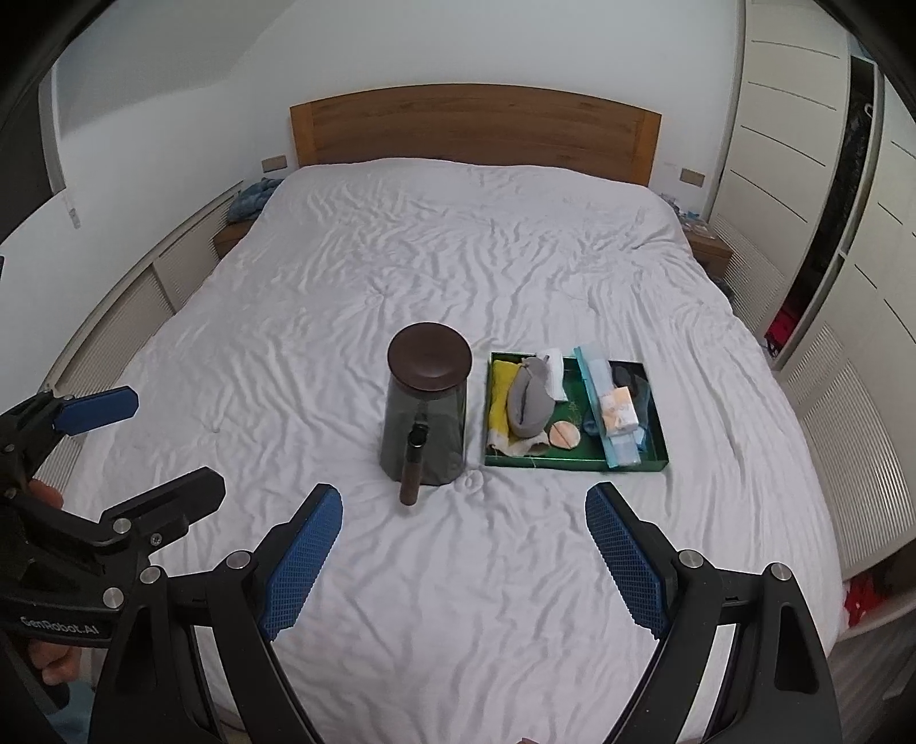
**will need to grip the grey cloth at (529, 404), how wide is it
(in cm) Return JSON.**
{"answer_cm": 7.7}

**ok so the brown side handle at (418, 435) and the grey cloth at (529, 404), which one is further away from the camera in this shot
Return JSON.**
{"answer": "grey cloth"}

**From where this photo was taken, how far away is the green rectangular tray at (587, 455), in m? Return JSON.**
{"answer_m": 0.561}

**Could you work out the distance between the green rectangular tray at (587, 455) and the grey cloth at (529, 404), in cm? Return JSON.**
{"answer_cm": 13.1}

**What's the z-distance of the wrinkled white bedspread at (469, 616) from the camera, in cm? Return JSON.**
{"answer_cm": 40.5}

